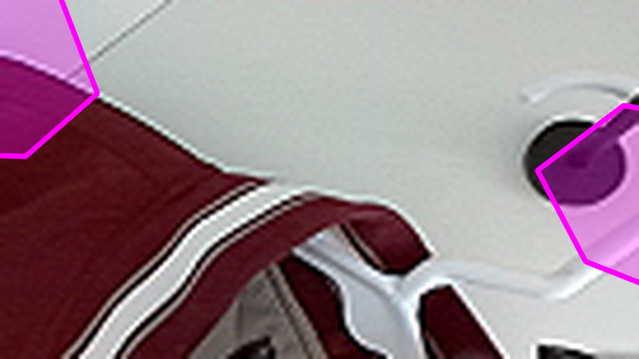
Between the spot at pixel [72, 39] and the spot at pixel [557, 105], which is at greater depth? spot at pixel [72, 39]
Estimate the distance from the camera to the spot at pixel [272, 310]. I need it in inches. 6.6
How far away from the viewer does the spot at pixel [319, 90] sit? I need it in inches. 9.9
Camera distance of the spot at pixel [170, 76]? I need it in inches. 10.8
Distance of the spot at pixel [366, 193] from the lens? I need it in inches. 9.0
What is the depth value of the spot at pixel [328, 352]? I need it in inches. 6.3
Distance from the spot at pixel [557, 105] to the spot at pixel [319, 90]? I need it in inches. 5.2
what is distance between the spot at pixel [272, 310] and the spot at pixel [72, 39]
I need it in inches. 9.1
